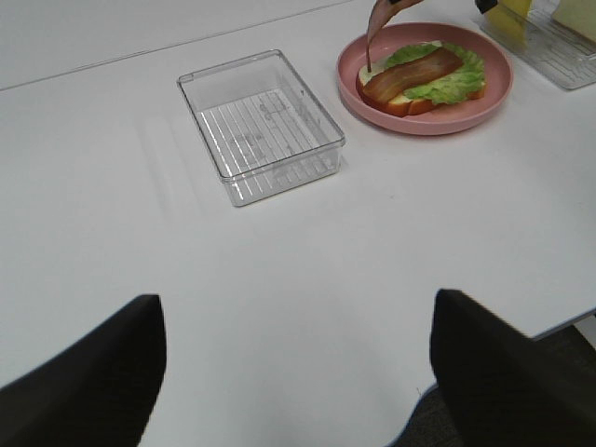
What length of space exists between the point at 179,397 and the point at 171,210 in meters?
0.190

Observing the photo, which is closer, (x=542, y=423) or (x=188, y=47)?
(x=542, y=423)

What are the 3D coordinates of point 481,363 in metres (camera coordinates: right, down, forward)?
(0.038, 0.033, 0.094)

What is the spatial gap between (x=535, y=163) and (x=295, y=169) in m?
0.255

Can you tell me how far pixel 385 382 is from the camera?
349 millimetres

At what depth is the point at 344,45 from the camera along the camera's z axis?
660mm

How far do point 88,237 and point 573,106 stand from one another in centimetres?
56.0

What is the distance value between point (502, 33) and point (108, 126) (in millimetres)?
535

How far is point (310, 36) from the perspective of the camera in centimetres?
67.9

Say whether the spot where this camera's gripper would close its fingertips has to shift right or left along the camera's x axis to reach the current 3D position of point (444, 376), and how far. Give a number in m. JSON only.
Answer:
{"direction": "right", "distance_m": 0.036}

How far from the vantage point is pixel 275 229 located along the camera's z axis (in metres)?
0.450

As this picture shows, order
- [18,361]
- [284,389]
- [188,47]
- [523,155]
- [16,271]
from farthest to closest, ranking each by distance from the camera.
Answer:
1. [188,47]
2. [523,155]
3. [16,271]
4. [18,361]
5. [284,389]

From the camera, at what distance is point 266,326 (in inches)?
15.10

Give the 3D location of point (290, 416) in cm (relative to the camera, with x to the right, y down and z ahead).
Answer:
(-0.4, 15.5, 33.6)

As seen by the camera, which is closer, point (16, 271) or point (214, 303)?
point (214, 303)

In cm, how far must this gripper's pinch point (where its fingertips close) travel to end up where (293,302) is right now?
28.2

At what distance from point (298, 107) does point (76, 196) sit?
0.879 ft

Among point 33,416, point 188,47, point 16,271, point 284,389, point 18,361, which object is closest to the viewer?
point 33,416

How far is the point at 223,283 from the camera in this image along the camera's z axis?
1.354 feet

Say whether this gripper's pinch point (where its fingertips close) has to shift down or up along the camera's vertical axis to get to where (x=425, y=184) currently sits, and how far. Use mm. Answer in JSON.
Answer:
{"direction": "up", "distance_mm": 51}

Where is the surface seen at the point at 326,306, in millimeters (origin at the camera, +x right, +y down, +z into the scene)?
(26, 89, 392)

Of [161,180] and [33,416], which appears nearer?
[33,416]

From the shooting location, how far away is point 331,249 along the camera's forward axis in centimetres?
43.2

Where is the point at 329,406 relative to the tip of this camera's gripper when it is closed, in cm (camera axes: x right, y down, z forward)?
(2.4, 11.8, 21.9)

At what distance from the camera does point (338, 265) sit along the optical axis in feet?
1.374

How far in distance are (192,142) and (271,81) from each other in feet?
0.441

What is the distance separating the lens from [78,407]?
0.075 meters
